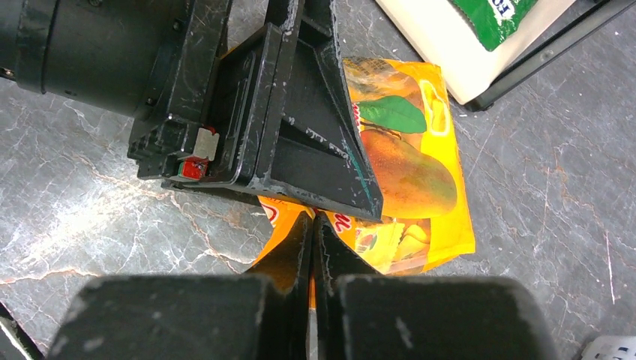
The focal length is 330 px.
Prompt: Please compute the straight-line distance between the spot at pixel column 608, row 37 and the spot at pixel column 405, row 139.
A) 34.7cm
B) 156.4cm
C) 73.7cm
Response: A) 34.7cm

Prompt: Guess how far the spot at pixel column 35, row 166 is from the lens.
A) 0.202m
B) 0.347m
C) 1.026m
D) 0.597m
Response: A) 0.202m

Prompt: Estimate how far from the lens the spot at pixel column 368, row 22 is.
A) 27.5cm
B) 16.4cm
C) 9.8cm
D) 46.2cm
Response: A) 27.5cm

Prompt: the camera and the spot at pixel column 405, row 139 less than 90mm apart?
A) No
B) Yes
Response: A) No

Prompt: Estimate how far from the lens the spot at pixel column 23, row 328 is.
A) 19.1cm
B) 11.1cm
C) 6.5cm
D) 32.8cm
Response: A) 19.1cm

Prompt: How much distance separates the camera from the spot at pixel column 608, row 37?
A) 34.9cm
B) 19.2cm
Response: A) 34.9cm

